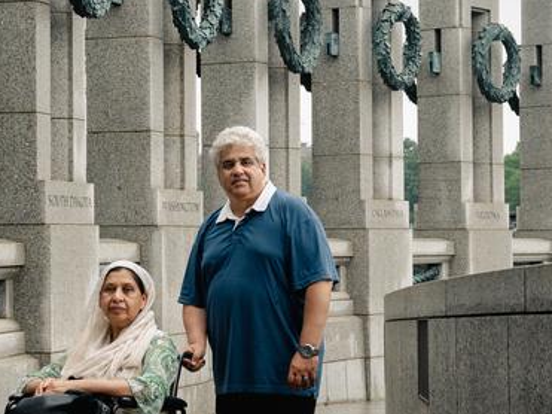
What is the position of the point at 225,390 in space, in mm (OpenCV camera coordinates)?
(-212, 769, 7436)

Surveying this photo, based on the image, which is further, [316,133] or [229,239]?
[316,133]

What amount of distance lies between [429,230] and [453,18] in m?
3.13

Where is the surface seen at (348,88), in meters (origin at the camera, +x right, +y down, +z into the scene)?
(0.98, -1.59, 24.02)

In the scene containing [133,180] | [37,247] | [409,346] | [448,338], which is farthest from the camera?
[133,180]

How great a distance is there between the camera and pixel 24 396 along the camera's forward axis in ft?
23.0

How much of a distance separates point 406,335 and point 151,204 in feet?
28.5

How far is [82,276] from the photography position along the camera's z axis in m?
16.3

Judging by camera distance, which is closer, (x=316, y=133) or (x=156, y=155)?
(x=156, y=155)

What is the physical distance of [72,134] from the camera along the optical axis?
16928 mm

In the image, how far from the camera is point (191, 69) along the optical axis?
2038cm

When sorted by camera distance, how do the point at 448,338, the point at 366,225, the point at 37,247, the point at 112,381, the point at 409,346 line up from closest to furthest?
the point at 112,381
the point at 448,338
the point at 409,346
the point at 37,247
the point at 366,225

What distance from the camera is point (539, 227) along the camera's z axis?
28962 millimetres

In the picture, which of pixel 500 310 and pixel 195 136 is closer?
pixel 500 310

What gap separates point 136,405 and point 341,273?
16.4 metres

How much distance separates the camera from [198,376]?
19.5m

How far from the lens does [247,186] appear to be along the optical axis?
740 cm

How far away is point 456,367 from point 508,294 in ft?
3.60

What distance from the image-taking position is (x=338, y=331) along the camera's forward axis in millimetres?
22920

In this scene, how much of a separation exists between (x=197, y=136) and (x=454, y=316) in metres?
12.5

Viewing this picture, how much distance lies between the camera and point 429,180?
26.5 m

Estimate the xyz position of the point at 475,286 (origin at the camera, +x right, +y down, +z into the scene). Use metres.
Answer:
(0.86, 0.35, 7.78)

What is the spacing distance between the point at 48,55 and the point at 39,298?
89.6 inches
